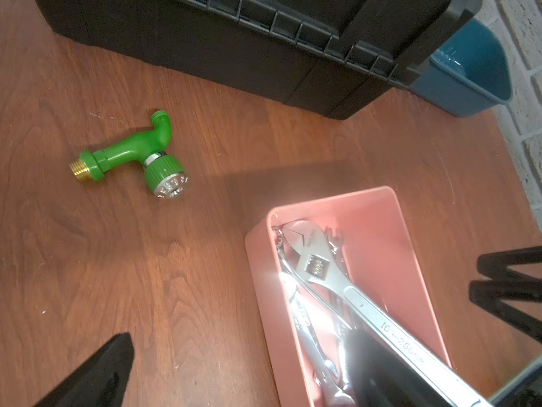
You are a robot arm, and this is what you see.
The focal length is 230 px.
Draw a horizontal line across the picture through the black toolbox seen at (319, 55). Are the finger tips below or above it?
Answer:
The finger tips appear below the black toolbox seen at (319, 55) in the picture.
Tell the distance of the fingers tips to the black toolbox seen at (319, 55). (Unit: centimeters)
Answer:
The distance from the fingertips to the black toolbox seen at (319, 55) is 24.6cm.
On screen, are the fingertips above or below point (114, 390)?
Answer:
The fingertips appear above point (114, 390) in the image.
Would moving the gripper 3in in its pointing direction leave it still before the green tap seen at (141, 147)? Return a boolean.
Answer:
true
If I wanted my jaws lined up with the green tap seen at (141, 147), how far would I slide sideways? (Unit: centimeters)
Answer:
Centering the tool tip on the green tap seen at (141, 147) calls for a sideways translation of 10.0cm left.
